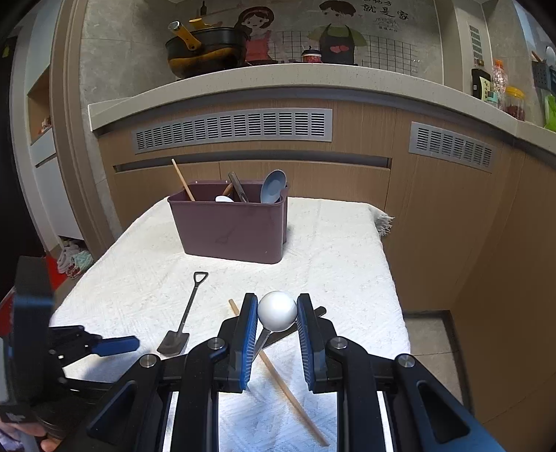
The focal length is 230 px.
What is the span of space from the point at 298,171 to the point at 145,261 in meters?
0.400

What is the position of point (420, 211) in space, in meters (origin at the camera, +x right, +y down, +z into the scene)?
(0.384, -0.046, 0.525)

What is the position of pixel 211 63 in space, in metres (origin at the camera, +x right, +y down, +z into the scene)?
(-0.223, -0.560, 0.602)

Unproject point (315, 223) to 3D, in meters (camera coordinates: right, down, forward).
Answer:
(0.077, -0.006, 0.462)

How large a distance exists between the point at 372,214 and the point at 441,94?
1.150 ft

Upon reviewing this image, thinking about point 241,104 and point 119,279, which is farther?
point 241,104

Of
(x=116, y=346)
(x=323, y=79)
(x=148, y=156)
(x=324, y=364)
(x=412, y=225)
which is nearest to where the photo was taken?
(x=324, y=364)

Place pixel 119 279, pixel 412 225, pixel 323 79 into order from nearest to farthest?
pixel 119 279, pixel 323 79, pixel 412 225

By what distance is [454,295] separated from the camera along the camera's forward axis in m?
0.633

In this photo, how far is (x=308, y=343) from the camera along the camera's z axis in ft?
0.244

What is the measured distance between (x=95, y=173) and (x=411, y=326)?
1.368m

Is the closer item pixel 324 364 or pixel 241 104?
pixel 324 364

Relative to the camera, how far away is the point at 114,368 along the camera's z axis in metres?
0.177

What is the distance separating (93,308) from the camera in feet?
0.835

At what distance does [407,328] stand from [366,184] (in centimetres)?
63.5

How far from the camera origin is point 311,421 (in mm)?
147

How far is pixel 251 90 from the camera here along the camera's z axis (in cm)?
46.6

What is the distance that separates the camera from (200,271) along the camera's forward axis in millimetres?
340

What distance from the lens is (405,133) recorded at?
1.454 ft

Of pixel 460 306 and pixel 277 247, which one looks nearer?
pixel 277 247

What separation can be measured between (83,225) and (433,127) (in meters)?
1.180

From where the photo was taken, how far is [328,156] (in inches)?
20.60

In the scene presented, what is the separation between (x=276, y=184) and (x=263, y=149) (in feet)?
0.748
